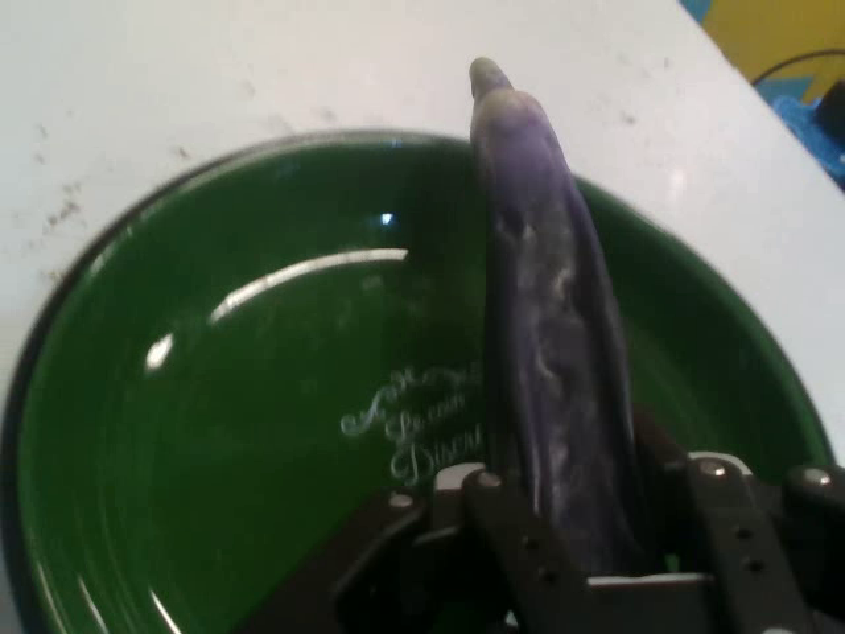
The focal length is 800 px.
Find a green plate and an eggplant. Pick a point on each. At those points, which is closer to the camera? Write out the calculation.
Green plate: pixel (256, 357), depth ≈ 24.2 cm
Eggplant: pixel (556, 363), depth ≈ 17.1 cm
Depths: 17.1 < 24.2
Answer: eggplant
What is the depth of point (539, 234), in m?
0.184
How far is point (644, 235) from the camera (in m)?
0.278
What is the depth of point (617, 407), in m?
0.167
